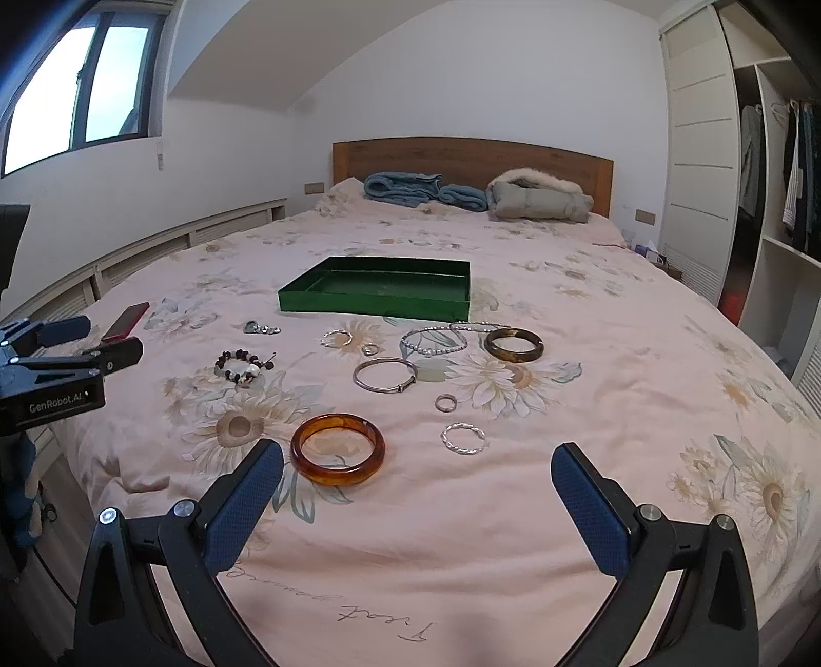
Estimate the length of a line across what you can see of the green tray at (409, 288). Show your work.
Physical span ≈ 31.4 cm
Opposite edges: (291, 282), (469, 292)
Span in pixels = sqrt((469 - 291)^2 + (292 - 282)^2) = 178 px
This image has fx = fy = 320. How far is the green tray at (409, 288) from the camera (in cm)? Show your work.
Depth = focal length * physical span / span in pixels = 320 * 31.4 / 178 = 56.4 cm
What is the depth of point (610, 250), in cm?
109.0
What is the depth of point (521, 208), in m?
1.35
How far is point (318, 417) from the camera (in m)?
0.26
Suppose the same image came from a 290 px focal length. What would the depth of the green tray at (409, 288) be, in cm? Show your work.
Depth = focal length * physical span / span in pixels = 290 * 31.4 / 178 = 51.2 cm
